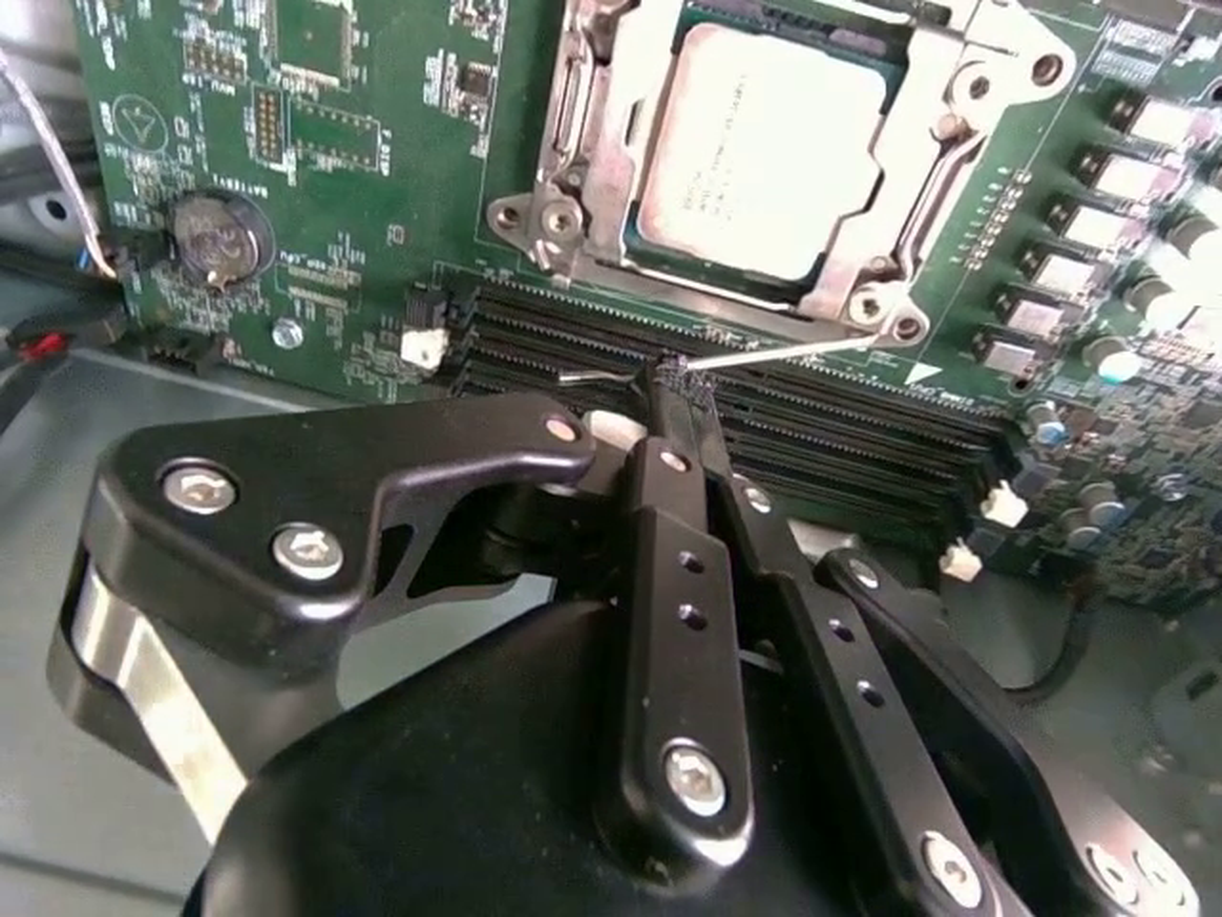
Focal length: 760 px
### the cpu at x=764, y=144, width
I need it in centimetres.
4.3 cm

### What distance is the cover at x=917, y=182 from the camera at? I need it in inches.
5.8 in

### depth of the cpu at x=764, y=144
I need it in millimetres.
145 mm

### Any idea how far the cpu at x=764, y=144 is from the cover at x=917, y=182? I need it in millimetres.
31 mm

